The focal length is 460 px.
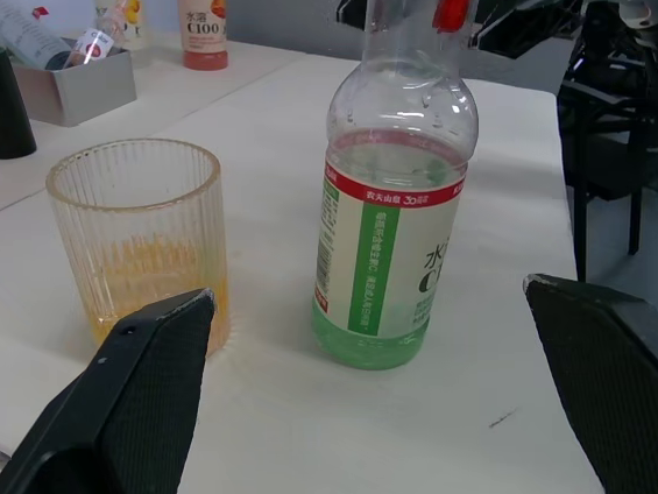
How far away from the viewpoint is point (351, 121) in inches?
7.01

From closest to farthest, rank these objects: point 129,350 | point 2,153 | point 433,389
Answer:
1. point 129,350
2. point 433,389
3. point 2,153

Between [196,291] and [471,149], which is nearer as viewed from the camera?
[196,291]

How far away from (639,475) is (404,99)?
0.14 meters

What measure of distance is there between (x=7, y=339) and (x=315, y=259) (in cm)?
17.6

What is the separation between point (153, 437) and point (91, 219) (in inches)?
5.05

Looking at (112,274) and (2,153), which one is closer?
(112,274)

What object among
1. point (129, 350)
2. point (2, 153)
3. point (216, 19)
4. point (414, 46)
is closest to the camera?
point (129, 350)

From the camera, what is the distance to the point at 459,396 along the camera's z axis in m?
0.22

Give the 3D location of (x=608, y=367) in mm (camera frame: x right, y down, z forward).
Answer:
(44, 19, 72)

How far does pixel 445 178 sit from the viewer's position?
0.602 feet

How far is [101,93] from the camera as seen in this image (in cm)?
48.2

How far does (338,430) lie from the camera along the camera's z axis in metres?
0.20

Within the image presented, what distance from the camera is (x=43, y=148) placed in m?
0.41

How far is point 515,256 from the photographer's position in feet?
1.05

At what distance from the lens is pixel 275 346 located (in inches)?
9.45

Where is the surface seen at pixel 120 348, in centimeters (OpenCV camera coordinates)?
(-3.2, 1.6, 7.0)

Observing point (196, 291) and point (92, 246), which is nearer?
point (196, 291)

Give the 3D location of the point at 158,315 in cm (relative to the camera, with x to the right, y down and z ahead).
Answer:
(-3.0, 1.2, 8.0)

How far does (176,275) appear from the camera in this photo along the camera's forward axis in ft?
0.64

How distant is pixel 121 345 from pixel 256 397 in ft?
0.50

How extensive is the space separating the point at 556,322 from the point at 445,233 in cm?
11.4

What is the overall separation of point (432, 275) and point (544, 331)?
117 millimetres
